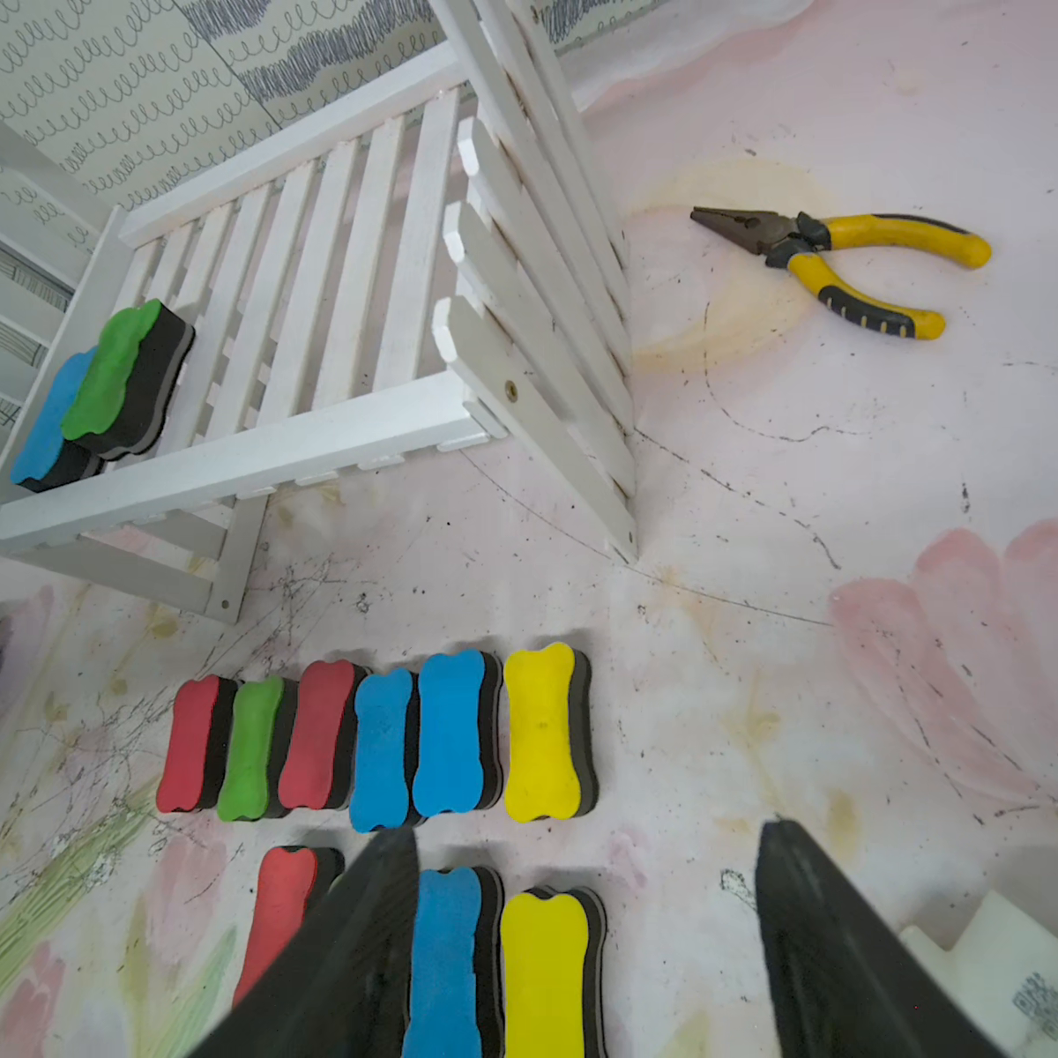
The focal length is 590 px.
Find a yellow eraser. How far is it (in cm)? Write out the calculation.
Location: (550, 927)
Opposite edges: (504, 973), (599, 973)
Size in pixels = 599 - 504 = 95 px
Real size ≈ 3.8 cm
Distance = focal length · real size / size in pixels = 590 · 3.8 / 95 = 23.6 cm
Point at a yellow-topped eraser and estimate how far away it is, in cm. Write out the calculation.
Location: (550, 784)
Opposite edges: (511, 734), (588, 729)
Size in pixels = √((588 - 511)² + (734 - 729)²) = 77 px
Real size ≈ 3.5 cm
Distance = focal length · real size / size in pixels = 590 · 3.5 / 77 = 26.8 cm
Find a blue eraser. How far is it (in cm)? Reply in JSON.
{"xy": [457, 784], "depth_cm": 27.5}
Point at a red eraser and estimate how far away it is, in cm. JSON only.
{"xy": [192, 780], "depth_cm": 34.0}
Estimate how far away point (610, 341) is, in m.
0.319
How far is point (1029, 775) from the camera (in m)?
0.210
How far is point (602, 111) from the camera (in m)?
0.453
